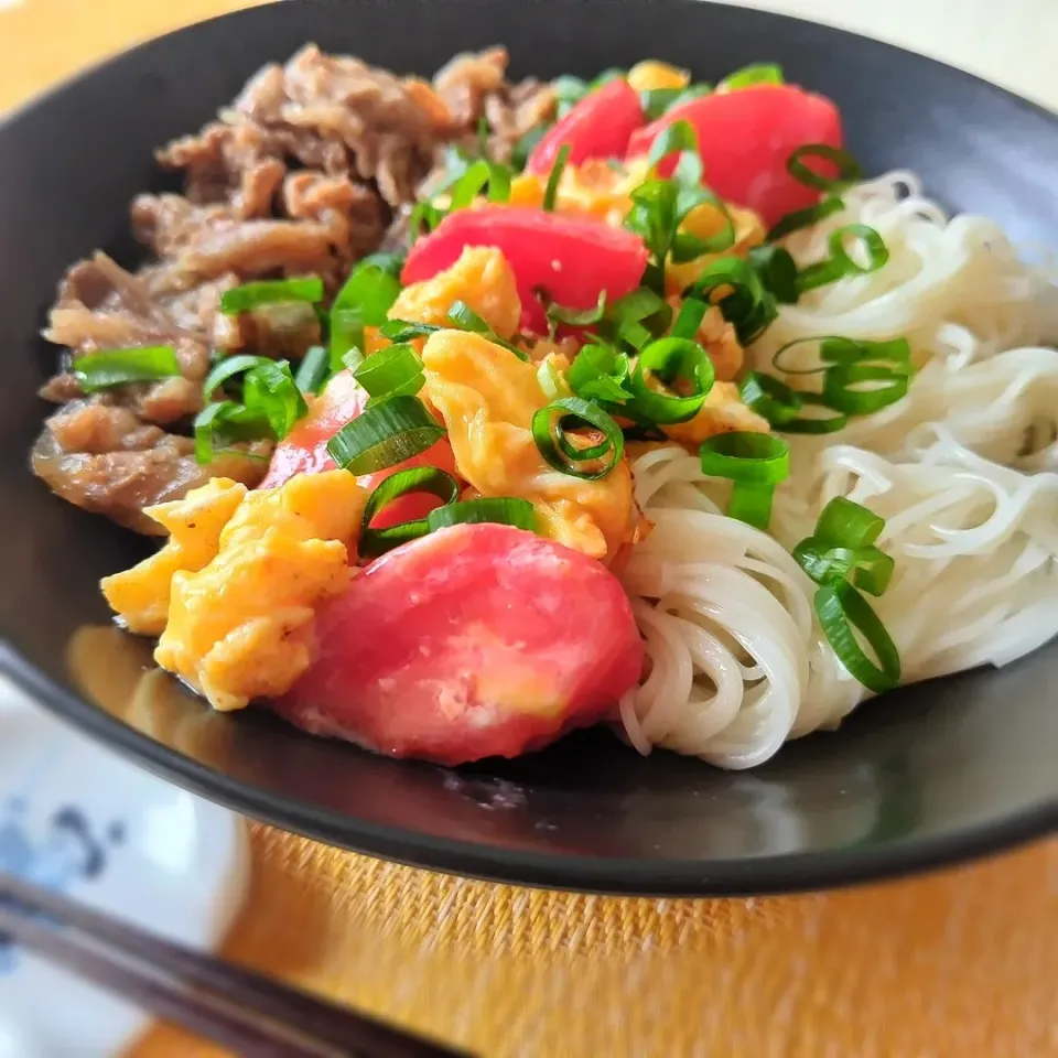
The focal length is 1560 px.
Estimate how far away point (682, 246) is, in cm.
30.1
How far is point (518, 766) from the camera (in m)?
0.25
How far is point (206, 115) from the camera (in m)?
0.35
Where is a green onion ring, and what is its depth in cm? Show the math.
Location: (565, 449)
Endpoints: (533, 414), (619, 461)
Size in pixels = √((619 - 533)² + (461 - 414)²) = 98 px
True size ≈ 1.6 cm
Distance from the camera = focal length × true size / size in pixels = 1560 × 1.6 / 98 = 25.5 cm
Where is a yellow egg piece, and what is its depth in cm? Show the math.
Location: (244, 581)
Endpoints: (158, 662), (354, 477)
Size in pixels = √((354 - 158)² + (662 - 477)²) = 270 px
True size ≈ 4.1 cm
Distance from the camera = focal length × true size / size in pixels = 1560 × 4.1 / 270 = 23.7 cm
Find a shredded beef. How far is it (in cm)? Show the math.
Location: (244, 229)
Endpoints: (41, 476), (495, 49)
Size in pixels = √((495 - 41)² + (476 - 49)²) = 623 px
True size ≈ 12.9 cm
Distance from the camera = focal length × true size / size in pixels = 1560 × 12.9 / 623 = 32.3 cm
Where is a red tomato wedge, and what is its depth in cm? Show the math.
Location: (468, 647)
Endpoints: (273, 703), (630, 617)
Size in pixels = √((630 - 273)² + (703 - 617)²) = 367 px
True size ≈ 5.6 cm
Distance from the camera = focal length × true size / size in pixels = 1560 × 5.6 / 367 = 23.8 cm
